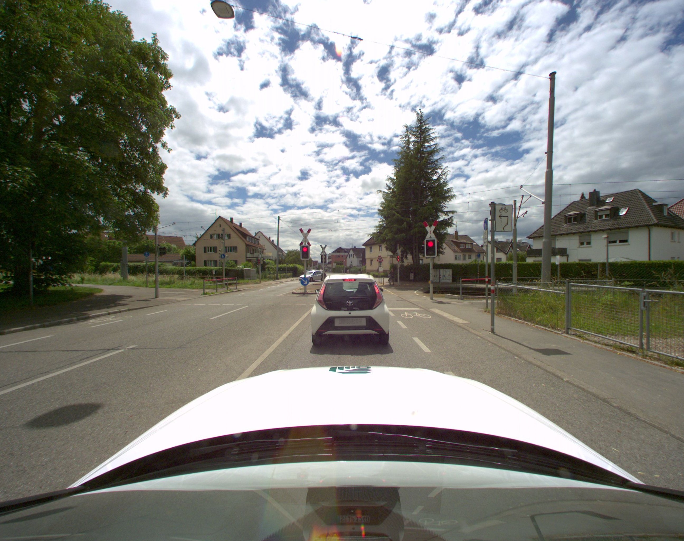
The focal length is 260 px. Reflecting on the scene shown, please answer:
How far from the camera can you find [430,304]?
1127cm

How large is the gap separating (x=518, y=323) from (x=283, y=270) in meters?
50.8

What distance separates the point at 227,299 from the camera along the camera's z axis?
1432 centimetres

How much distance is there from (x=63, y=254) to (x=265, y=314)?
14195 mm

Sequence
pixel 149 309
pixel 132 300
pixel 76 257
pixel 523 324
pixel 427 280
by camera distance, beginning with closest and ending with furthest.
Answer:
pixel 523 324 < pixel 149 309 < pixel 132 300 < pixel 76 257 < pixel 427 280

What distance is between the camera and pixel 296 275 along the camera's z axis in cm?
5574

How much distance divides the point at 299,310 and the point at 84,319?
7.30 meters

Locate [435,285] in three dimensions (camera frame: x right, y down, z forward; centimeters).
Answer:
(834, 154, 2410)

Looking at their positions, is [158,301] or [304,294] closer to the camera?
[158,301]

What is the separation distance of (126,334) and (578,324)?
1109 centimetres

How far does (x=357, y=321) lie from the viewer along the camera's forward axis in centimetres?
518

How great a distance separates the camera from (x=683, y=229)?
29185 millimetres

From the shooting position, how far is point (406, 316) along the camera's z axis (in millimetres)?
8505

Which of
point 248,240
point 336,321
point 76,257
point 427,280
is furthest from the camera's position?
point 248,240

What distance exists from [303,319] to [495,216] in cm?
603

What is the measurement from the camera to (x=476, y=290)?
21.9 meters

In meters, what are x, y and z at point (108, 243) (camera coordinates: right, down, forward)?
(-47.29, -5.00, 50.76)

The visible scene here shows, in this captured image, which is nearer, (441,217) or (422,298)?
(422,298)

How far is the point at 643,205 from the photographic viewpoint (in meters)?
28.2

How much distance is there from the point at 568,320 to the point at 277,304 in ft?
34.0

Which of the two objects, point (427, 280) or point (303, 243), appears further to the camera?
point (427, 280)

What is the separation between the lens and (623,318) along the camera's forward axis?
6.80 meters

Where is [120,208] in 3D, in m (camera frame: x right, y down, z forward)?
(-9.51, -2.51, 10.74)
